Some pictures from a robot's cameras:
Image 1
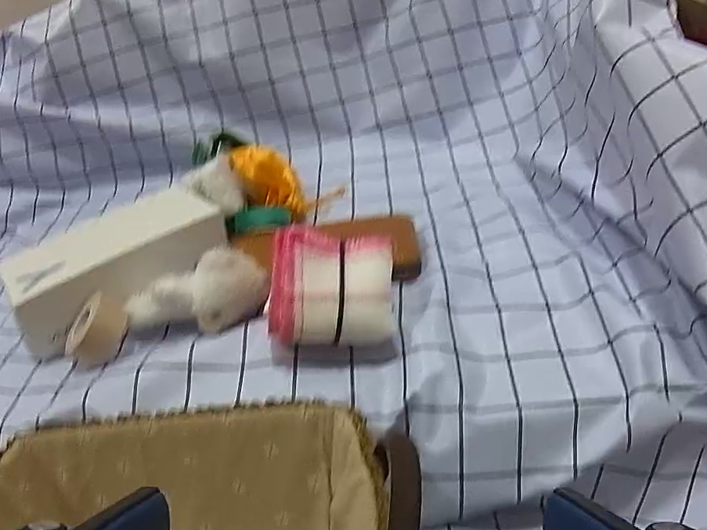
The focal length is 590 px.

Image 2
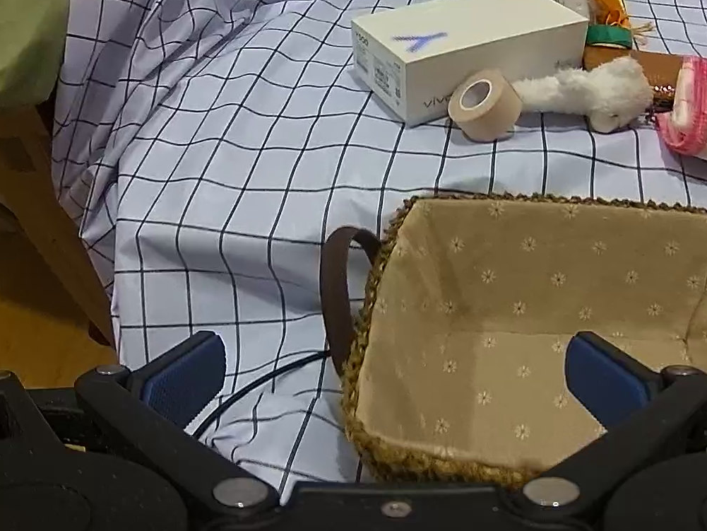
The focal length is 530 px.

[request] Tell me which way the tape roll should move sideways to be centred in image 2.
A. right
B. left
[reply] B.
